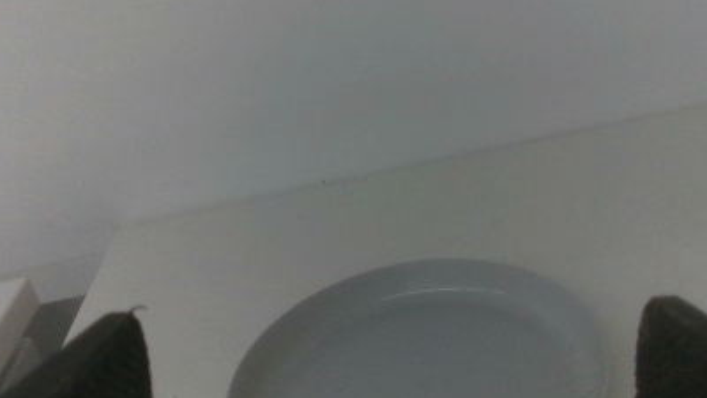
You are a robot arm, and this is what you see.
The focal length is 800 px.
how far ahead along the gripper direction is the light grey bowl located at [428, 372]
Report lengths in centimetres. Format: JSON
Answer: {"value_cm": 24.7}
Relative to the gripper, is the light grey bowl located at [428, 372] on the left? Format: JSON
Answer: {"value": false}
